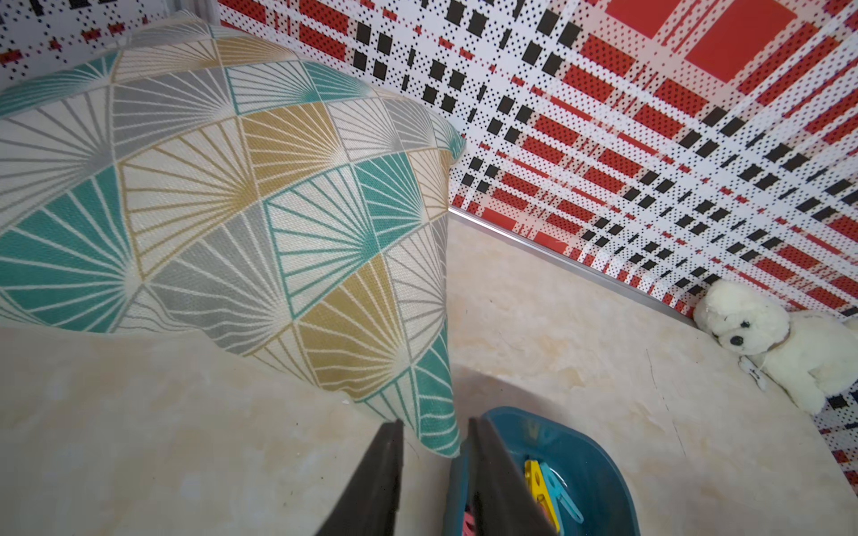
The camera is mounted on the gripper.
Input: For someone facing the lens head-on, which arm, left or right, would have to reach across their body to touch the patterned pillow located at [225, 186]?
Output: left
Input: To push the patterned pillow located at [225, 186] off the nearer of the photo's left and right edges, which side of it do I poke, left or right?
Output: right
